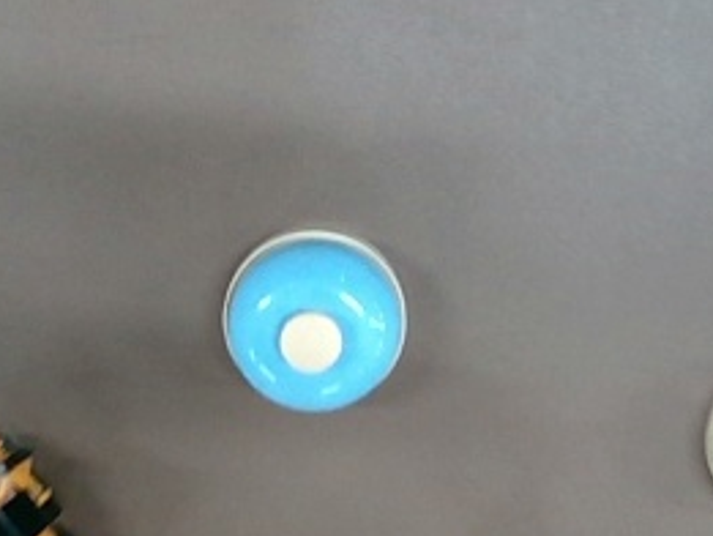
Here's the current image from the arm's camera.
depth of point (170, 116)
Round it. 37 cm
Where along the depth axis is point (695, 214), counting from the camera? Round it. 37 cm
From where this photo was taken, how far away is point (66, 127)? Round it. 37 cm
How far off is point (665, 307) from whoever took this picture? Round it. 38 cm
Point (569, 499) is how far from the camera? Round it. 39 cm
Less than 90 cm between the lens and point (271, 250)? yes
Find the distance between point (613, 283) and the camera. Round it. 38 cm
